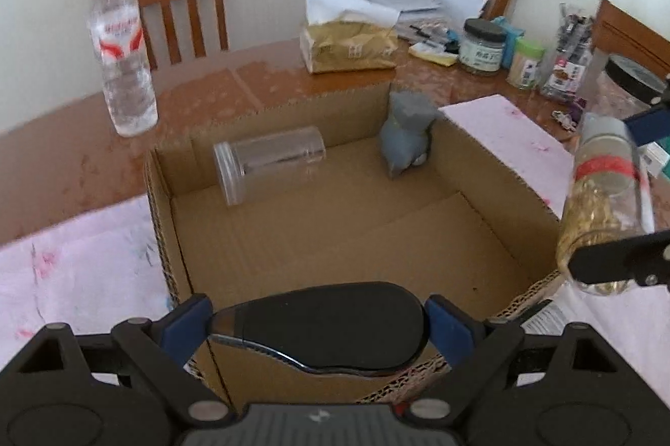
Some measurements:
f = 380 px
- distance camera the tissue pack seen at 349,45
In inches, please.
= 19.3
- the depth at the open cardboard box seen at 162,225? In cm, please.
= 23.8
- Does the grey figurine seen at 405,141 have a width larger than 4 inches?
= No.
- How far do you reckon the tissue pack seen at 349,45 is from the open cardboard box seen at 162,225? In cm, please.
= 37.8
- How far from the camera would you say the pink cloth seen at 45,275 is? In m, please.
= 0.273
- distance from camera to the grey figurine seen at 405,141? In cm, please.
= 32.2
